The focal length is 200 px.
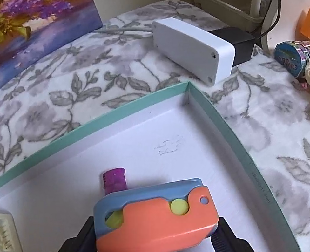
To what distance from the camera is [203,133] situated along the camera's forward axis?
17.5 cm

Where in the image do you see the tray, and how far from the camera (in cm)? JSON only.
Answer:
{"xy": [233, 147], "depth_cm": 14.6}

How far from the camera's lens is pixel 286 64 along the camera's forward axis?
0.221 m

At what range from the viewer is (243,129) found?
176mm

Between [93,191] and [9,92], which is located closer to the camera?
[93,191]

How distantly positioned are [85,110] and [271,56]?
0.863ft

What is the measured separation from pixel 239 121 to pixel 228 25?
214 mm

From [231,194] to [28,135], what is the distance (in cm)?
23.8

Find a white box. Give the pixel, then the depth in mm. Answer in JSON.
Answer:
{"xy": [192, 49], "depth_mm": 201}

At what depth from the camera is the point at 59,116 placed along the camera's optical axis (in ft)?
0.713

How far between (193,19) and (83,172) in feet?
1.002

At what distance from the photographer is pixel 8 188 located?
163 mm

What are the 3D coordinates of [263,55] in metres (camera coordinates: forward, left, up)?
(0.241, -0.154, 0.110)

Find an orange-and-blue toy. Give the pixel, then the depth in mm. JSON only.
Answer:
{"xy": [155, 224], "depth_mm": 89}

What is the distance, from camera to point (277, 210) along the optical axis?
108 millimetres

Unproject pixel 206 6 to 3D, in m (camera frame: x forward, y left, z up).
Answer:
(0.401, -0.119, 0.299)

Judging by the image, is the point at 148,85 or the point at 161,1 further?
the point at 161,1

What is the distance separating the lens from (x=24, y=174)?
0.539 feet

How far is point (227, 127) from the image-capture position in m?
0.148

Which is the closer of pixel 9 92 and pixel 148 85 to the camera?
pixel 148 85
